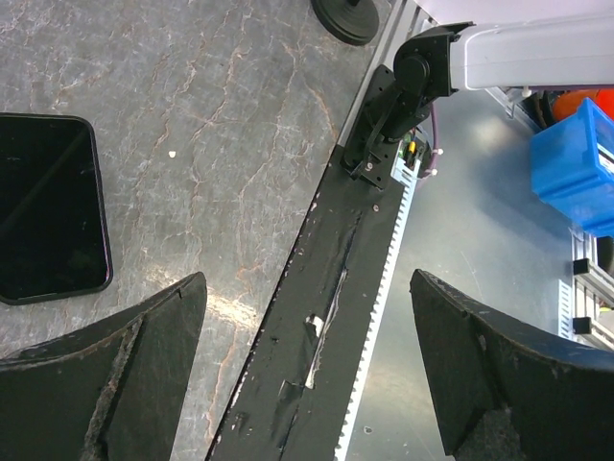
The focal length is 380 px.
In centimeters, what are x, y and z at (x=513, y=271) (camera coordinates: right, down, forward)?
(31.1, 6.1, 57.9)

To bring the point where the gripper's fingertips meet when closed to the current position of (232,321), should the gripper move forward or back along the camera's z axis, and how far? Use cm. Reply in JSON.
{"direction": "forward", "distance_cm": 19.7}

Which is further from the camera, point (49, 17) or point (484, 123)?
point (484, 123)

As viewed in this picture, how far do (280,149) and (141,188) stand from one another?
15.8 centimetres

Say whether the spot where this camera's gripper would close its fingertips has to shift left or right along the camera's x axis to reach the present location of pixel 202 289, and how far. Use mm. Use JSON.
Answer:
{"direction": "left", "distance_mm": 41}

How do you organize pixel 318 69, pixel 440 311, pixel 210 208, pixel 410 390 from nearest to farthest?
pixel 440 311
pixel 210 208
pixel 410 390
pixel 318 69

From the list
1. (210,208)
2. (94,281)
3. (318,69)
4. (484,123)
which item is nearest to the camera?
(94,281)

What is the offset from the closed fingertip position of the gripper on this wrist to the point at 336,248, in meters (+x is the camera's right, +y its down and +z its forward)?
(0.028, 0.000, 0.276)

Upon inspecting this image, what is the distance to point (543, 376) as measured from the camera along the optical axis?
6.4cm

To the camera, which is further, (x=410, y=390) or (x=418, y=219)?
(x=418, y=219)

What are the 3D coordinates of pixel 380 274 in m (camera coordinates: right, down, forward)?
(0.080, 0.050, 0.446)

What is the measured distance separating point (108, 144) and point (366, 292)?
30.0 centimetres

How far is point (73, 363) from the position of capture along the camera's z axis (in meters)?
0.07

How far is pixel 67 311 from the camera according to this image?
0.933 ft

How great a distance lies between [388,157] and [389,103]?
7.1 cm

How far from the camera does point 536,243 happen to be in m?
0.63

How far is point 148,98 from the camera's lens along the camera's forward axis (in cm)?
36.6

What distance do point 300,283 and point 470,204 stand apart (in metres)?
0.33

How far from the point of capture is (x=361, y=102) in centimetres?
52.0

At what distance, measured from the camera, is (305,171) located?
43.7 cm

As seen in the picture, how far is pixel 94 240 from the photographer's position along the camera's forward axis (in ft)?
0.98

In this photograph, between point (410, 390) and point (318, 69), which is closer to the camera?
point (410, 390)

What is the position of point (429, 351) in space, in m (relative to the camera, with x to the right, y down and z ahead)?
(0.039, 0.040, 0.127)

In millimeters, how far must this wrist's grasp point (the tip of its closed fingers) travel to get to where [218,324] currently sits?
217

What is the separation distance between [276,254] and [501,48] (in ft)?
0.96

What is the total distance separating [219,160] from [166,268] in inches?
4.84

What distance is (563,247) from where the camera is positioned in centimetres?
67.5
